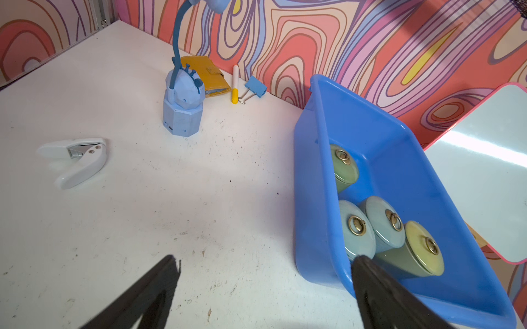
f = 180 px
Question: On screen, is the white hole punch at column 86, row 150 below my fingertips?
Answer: no

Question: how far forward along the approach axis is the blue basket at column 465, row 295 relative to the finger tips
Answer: 103 millimeters

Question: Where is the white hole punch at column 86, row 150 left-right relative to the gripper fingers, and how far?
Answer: 223 millimeters to the left

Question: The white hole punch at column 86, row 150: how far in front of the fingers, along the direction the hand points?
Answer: 151 millimeters

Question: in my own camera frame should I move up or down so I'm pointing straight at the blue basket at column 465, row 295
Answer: down

